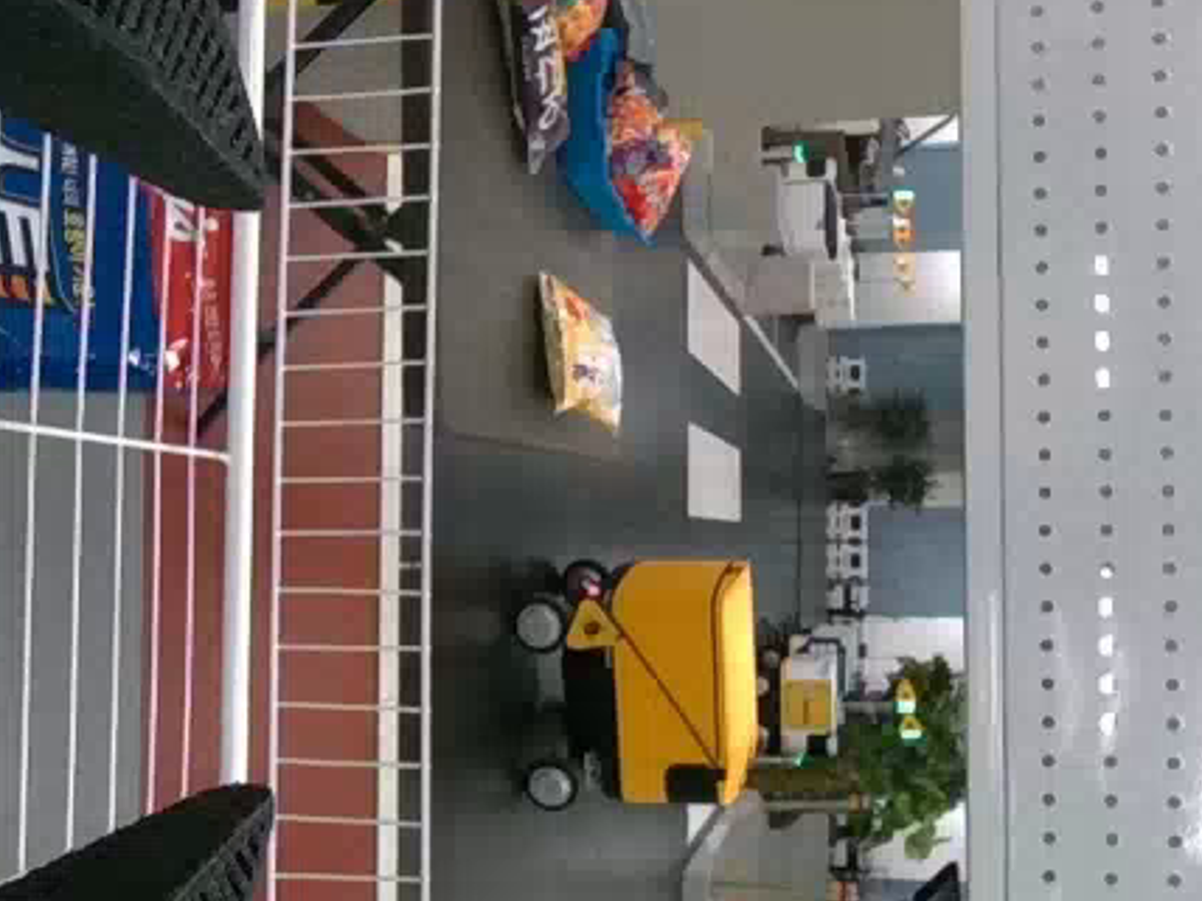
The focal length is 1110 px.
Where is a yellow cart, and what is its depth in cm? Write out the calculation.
Location: (655, 638)
Endpoints: (633, 566), (641, 802)
Size in the image = √((641 - 633)² + (802 - 566)²) = 236 px
Real size ≈ 73.9 cm
Depth = focal length × real size / size in the image = 1110 × 73.9 / 236 = 347.6 cm
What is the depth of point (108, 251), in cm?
49.1
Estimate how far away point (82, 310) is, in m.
0.486
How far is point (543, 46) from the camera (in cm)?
137.0
